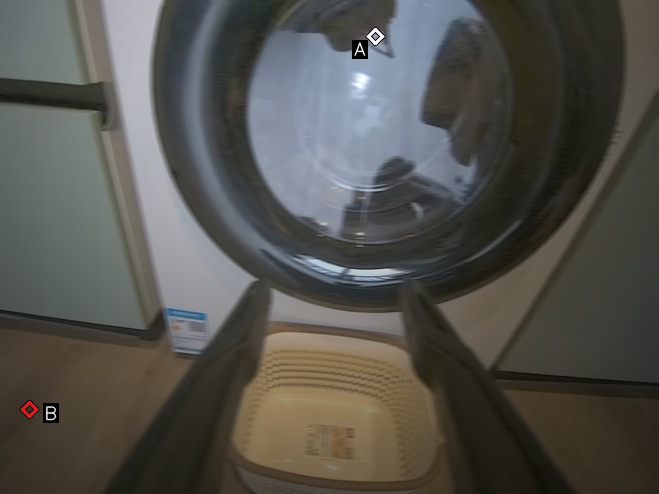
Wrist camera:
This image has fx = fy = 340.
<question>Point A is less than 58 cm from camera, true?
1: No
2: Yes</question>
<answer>2: Yes</answer>
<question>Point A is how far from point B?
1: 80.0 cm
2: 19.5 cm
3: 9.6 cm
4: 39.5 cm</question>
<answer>1: 80.0 cm</answer>
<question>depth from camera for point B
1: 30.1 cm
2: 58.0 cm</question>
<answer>2: 58.0 cm</answer>
